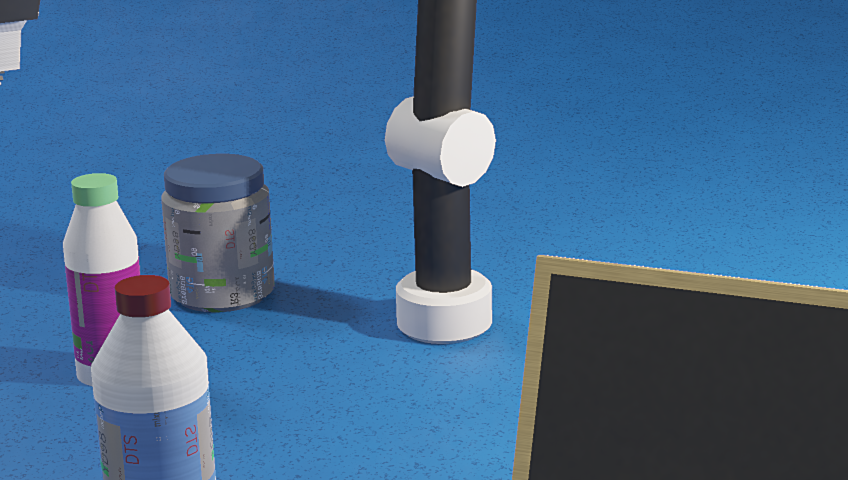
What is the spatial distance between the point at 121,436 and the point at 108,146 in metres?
0.772

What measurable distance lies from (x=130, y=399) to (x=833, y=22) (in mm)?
1314

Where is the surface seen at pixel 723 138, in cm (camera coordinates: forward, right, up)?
(171.6, 28.1, 9.5)

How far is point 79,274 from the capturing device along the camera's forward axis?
1221 millimetres

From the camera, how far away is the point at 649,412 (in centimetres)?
93.5

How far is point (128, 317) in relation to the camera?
1004 millimetres

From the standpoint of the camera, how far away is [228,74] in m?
1.966

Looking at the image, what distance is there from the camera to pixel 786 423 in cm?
91.1

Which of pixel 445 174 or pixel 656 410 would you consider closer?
pixel 656 410

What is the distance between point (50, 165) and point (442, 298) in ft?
1.820

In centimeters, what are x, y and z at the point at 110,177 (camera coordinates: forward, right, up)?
(122.5, -21.0, 4.2)

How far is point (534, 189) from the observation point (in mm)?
1598

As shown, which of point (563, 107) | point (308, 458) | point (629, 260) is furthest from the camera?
point (563, 107)

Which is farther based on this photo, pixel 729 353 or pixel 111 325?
pixel 111 325

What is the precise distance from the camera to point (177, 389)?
1.003 metres

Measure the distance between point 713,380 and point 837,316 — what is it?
70 millimetres

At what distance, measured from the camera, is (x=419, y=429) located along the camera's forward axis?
3.861ft
